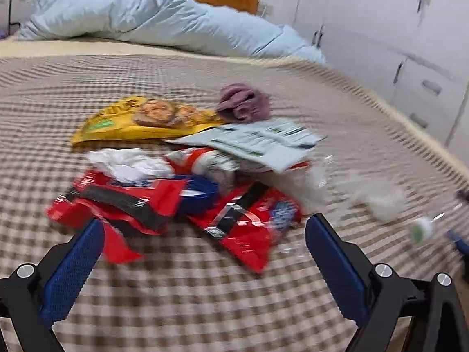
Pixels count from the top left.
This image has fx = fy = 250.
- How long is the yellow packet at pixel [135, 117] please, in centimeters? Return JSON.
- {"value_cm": 16.5}
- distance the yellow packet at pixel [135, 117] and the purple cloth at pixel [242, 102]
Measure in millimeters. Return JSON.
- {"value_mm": 129}
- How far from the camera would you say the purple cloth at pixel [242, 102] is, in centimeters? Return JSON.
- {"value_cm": 30.1}
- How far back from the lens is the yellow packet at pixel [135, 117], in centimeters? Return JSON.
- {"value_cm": 28.4}
